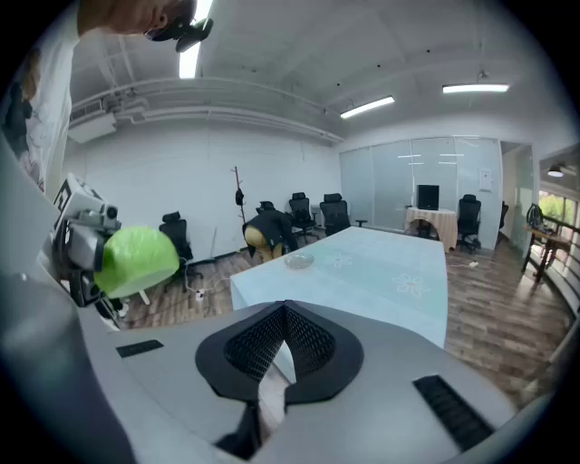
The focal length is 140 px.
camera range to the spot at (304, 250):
0.89 m.
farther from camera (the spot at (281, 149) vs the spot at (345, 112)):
The spot at (281, 149).
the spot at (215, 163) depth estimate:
2.39 m.
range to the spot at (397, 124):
2.38 m.
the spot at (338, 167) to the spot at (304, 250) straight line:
4.27 m.
